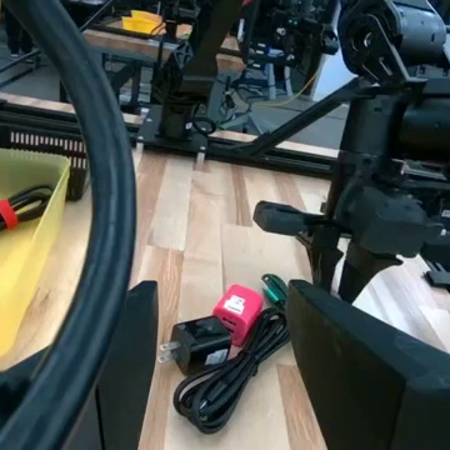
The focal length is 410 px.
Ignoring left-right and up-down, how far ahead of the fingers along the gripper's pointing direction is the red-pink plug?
20.7 cm.
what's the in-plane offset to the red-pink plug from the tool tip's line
Right by 3.1 cm; down by 12.7 cm.
